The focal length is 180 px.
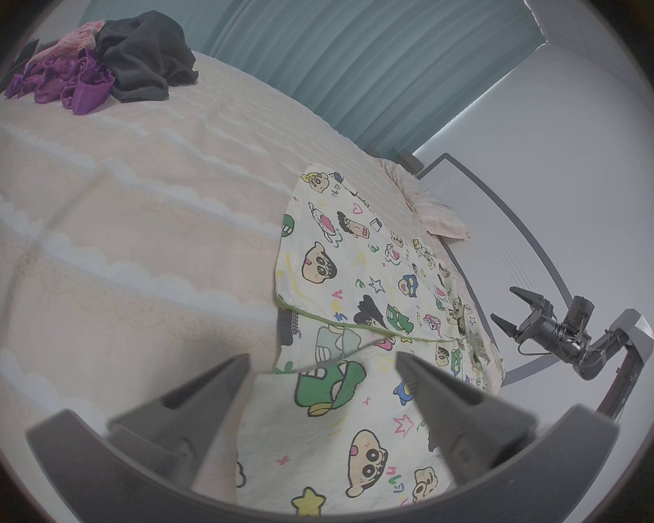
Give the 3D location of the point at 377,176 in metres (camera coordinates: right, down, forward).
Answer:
(0.233, -0.391, 0.795)

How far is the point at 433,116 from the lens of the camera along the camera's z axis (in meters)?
1.207

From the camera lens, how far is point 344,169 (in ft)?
1.562

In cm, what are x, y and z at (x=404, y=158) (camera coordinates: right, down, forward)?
(66.4, -87.4, 137.9)

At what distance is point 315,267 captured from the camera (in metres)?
0.172

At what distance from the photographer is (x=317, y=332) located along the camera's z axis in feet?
0.446

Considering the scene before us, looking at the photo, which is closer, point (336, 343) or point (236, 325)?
point (236, 325)

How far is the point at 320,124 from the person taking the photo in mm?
752

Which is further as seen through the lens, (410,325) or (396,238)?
(396,238)

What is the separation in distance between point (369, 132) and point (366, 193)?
1252 millimetres

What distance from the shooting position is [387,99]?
3.566ft

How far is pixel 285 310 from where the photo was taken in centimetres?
12.8

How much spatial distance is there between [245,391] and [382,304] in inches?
6.82

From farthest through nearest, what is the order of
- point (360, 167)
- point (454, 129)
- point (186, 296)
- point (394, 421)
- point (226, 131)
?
point (454, 129) → point (360, 167) → point (226, 131) → point (394, 421) → point (186, 296)

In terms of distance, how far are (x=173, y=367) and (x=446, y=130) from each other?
6.442ft

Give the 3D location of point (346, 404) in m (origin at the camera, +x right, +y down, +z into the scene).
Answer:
(0.015, 0.101, 0.109)

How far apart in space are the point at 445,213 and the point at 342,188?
841 millimetres

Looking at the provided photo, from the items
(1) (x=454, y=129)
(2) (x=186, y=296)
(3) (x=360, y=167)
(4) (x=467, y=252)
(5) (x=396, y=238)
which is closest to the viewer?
(2) (x=186, y=296)

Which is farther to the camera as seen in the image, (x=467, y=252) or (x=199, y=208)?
(x=467, y=252)

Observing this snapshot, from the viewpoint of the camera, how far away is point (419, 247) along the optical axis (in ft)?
1.576

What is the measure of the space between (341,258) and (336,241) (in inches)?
0.99

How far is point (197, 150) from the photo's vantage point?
15.5 centimetres

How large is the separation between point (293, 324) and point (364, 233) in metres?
0.201
